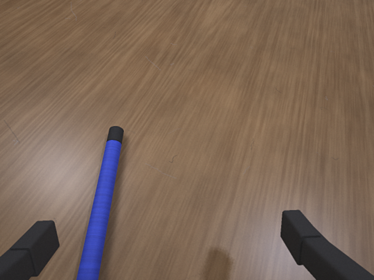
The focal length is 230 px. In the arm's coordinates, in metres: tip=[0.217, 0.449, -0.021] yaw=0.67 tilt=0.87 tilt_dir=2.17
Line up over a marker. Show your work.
Marker: at (101, 208)
Going straight down, the gripper lands at: (169, 246)
Offset right in the picture ≈ -0.044 m
Offset up in the picture ≈ 0.021 m
Picture right, in the arm's axes = (cos(yaw), sin(yaw)) = (cos(0.67), sin(0.67)) = (0.784, 0.621)
Picture up, in the arm's axes = (-sin(yaw), cos(yaw)) = (-0.621, 0.784)
Move = offset right × picture right + offset up × picture up = -0.044 × (0.784, 0.621) + 0.021 × (-0.621, 0.784) = (-0.048, -0.011) m
New position = tip + move = (0.217, 0.449) + (-0.048, -0.011) = (0.169, 0.438) m
Distance to move = √((-0.048)² + (-0.011)²) = 0.049 m
Lined up to begin with (within 0.02 m)? 0.049 ≥ 0.02, so no
